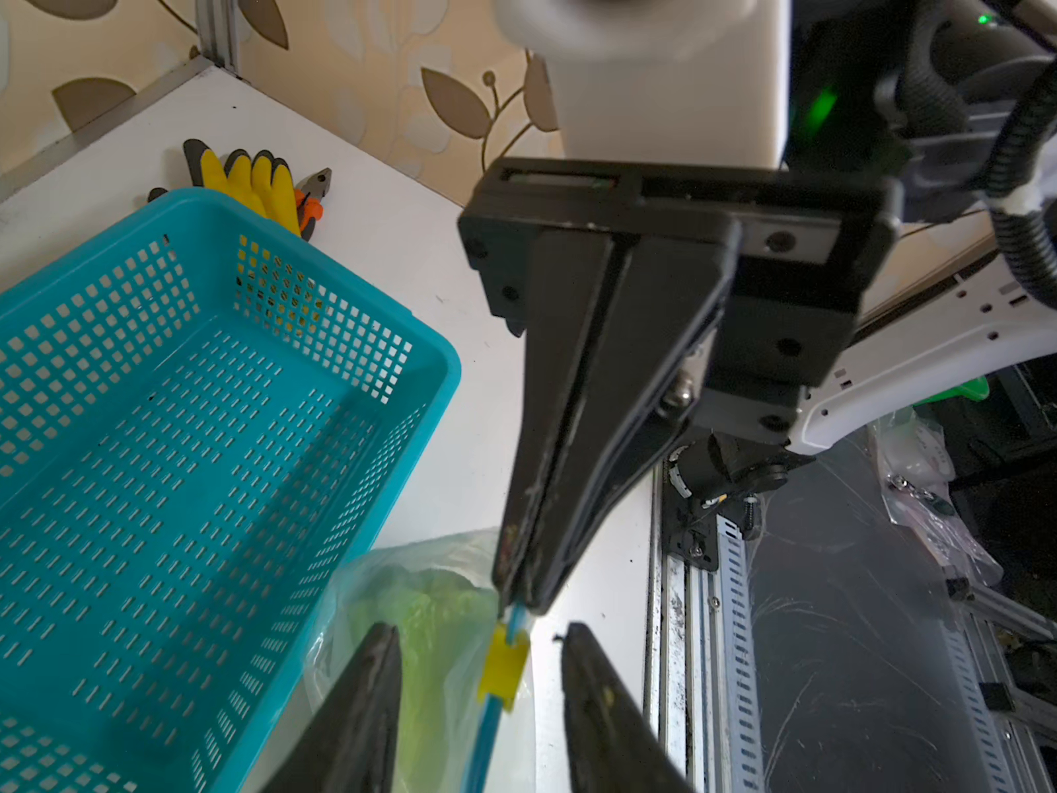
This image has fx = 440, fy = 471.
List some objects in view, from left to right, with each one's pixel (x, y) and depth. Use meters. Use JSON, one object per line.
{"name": "yellow and black glove", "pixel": [262, 184], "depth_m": 0.467}
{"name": "pliers with orange handle", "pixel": [310, 191], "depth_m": 0.513}
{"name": "crumpled clear plastic bag", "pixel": [915, 468], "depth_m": 0.712}

